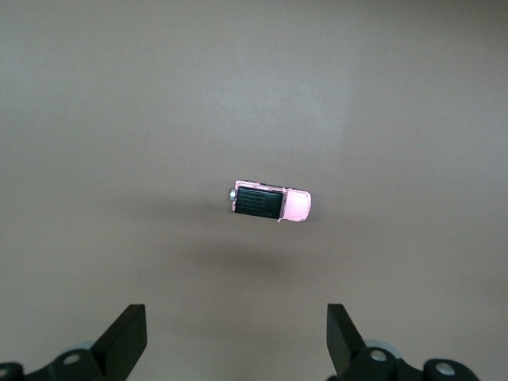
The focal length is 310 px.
Prompt: how much to nudge the hand left or right for the jeep near (x=270, y=203)
A. 3.1 cm left
B. 3.1 cm right
Response: B

Prompt: Determine if the end effector, advanced 55 cm along its pointing direction, would still be short of the jeep near (x=270, y=203).
A. No
B. Yes
Response: A

Prompt: According to the camera on the gripper, do we move up or down to point at the jeep near (x=270, y=203)?
A. down
B. up
Response: B

